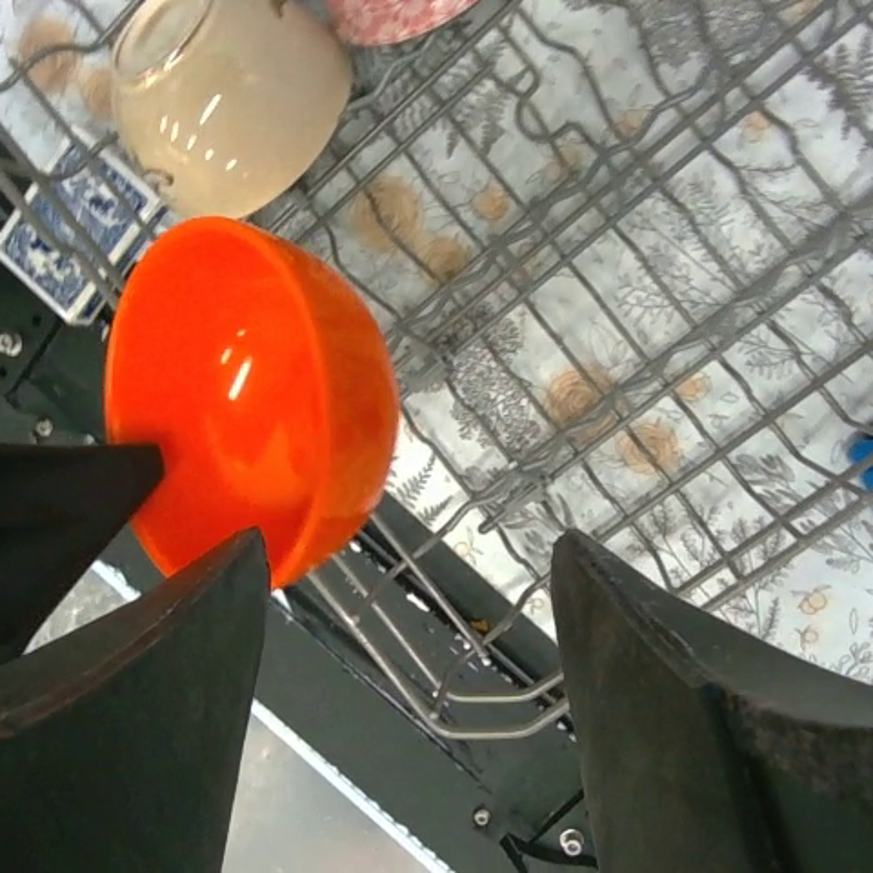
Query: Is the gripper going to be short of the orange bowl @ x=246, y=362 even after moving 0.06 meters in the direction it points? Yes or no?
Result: yes
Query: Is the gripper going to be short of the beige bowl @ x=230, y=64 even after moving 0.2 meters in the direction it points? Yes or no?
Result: yes
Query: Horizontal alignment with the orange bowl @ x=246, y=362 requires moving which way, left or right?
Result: My answer: left.
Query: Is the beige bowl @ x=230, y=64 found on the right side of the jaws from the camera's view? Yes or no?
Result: no
